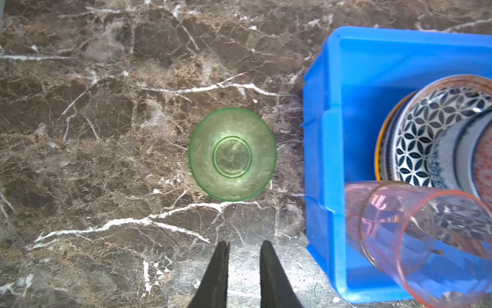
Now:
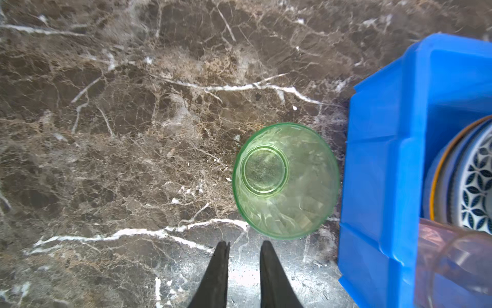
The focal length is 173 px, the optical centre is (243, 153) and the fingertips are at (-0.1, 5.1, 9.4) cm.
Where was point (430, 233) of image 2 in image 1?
[362, 189]
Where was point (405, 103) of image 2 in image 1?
[326, 83]
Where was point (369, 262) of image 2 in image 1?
[321, 222]
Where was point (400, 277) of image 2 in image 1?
[333, 225]
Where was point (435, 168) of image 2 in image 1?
[377, 139]
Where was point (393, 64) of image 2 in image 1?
[320, 54]
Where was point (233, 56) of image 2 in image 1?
[198, 62]
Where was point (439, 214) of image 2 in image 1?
[383, 177]
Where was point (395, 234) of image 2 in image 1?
[325, 189]
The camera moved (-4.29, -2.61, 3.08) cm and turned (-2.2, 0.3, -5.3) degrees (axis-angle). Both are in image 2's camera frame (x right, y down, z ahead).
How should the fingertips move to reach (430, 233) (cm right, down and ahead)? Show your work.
Same point in image 1: (362, 189)
Lens distortion: small
Without the rotation = (362, 189) rotated by (2.2, -0.3, 5.3) degrees = (356, 193)
Parallax in x = 356 − 430 = -74 px
Pixels from centre = 356 − 243 = 113 px
Depth = (focal length × move right − pixels from centre × move ahead) / parallax = (173 × (-4.29) − 113 × 3.08) / (-74) = (-742.17 − 348.04) / (-74) = -1090.21 / (-74) = 14.7 cm
Right of the camera ≈ 16.0 cm
Down from the camera ≈ 6.4 cm
From the fingertips = (right, down, depth) − fingertips = (16.0, 6.4, 14.7) − (-0.1, 5.1, 9.4) = (16.1, 1.3, 5.3) cm
Would closing now pinch that exact spot? no
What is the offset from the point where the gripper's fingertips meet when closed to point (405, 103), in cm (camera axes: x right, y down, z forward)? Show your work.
Same point in image 1: (326, 83)
Lens distortion: small
Without the rotation = (326, 83) rotated by (2.2, -0.3, 5.3) degrees = (333, 83)
Parallax in x = 333 − 405 = -72 px
Pixels from centre = 333 − 243 = 90 px
Depth = (focal length × move right − pixels from centre × move ahead) / parallax = (173 × (-4.29) − 90 × 3.08) / (-72) = (-742.17 − 277.2) / (-72) = -1019.37 / (-72) = 14.2 cm
Right of the camera ≈ 13.3 cm
Down from the camera ≈ -3.9 cm
From the fingertips = (right, down, depth) − fingertips = (13.3, -3.9, 14.2) − (-0.1, 5.1, 9.4) = (13.4, -9.0, 4.8) cm
Would closing now pinch that exact spot? no
